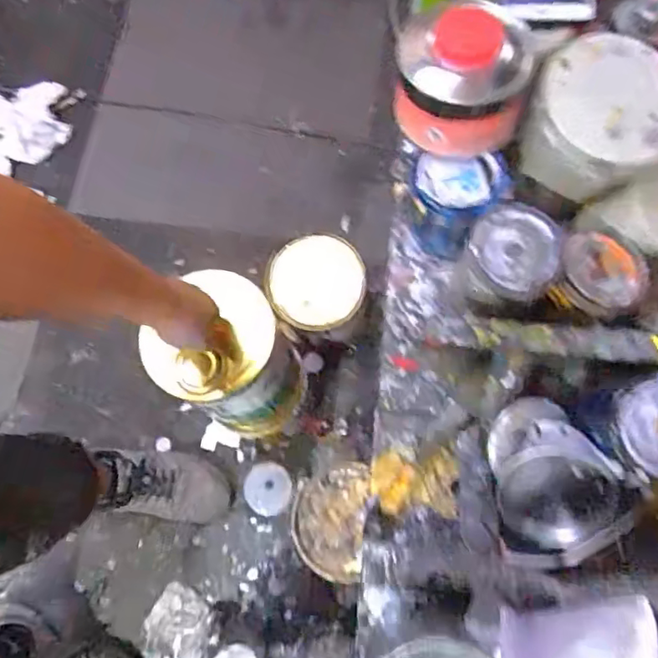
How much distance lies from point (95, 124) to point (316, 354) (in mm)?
730

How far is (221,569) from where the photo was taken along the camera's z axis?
3.380ft

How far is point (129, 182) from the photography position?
131.2 centimetres

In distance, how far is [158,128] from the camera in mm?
1294

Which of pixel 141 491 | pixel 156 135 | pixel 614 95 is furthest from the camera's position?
pixel 156 135

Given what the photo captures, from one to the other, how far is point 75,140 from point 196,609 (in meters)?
1.01

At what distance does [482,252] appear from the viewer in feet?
1.49

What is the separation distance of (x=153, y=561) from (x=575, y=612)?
2.691 feet

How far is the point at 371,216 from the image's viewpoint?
1.16 m

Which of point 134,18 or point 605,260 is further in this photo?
point 134,18

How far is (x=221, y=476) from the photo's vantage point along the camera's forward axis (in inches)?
41.23

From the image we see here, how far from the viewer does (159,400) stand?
1.15 m

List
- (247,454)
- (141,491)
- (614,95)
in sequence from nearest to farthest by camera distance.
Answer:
(614,95)
(141,491)
(247,454)

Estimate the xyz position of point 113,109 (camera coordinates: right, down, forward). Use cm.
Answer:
(-47.7, -48.7, 128.6)

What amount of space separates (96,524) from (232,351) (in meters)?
0.55

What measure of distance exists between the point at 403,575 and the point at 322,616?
0.59 meters

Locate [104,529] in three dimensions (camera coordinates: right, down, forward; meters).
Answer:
(-0.397, 0.356, 1.033)

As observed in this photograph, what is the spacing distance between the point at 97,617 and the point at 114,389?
1.319ft

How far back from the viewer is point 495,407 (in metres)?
0.49

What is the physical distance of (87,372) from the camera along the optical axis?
3.683 feet

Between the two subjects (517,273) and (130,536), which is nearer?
(517,273)

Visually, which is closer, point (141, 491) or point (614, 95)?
point (614, 95)

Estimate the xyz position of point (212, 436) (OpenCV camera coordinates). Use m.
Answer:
(-0.214, 0.198, 1.070)
